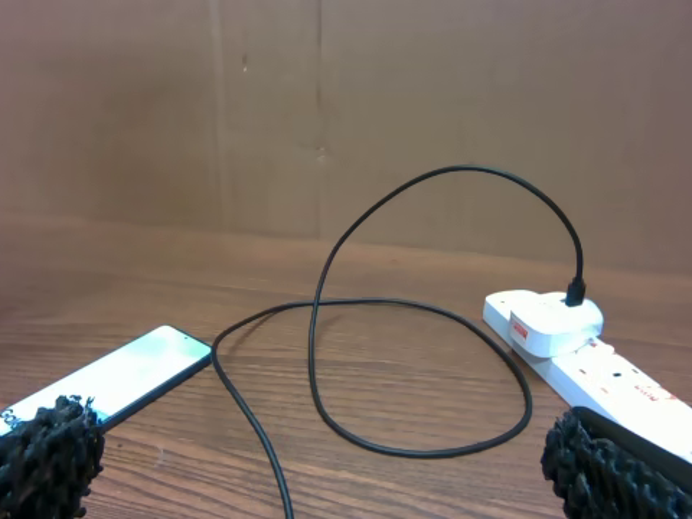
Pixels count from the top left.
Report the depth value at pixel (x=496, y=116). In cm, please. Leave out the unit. 55.5
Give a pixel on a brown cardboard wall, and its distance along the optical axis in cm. (x=309, y=100), 59.1 centimeters
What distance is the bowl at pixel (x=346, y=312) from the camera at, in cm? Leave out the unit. No bowl in this image.
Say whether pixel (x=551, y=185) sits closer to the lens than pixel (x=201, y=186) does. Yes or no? Yes.
